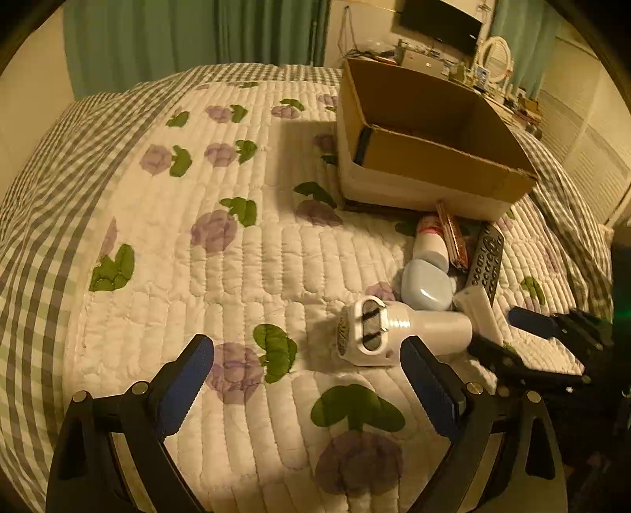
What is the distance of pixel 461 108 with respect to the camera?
246 mm

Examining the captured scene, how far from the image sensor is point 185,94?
0.269 metres

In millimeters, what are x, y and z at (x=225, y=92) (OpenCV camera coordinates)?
(-132, -292, 304)

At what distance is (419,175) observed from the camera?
18.0 cm

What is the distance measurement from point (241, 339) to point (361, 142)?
165 millimetres

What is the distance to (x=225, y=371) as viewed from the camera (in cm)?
13.8

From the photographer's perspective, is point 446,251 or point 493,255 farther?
point 493,255

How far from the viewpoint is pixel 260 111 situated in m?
0.291

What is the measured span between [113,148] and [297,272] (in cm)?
23.2

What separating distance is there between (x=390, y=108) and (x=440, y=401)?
35.4 centimetres

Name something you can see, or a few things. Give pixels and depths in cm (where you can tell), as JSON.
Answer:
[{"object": "bed", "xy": [236, 276], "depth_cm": 16.6}, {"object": "wall-mounted television", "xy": [441, 19]}]

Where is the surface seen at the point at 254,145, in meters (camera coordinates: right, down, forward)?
(-0.061, -0.147, 0.254)

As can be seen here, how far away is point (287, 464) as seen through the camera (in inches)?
3.55

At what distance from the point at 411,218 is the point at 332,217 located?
9.1cm

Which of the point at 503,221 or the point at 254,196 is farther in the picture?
the point at 503,221

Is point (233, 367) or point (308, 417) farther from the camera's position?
point (233, 367)

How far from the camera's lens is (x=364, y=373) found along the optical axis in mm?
135

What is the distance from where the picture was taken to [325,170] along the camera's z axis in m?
0.255
